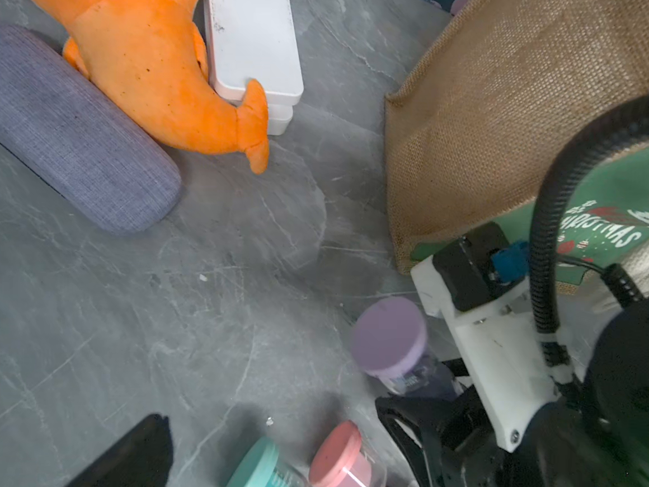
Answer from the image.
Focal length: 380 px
Q1. what is distance of the white box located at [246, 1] to the camera
A: 8.0 inches B: 11.7 inches
A1. B

Q2. Please say if the white box is on the left or right of the tool.
A: right B: left
A2. B

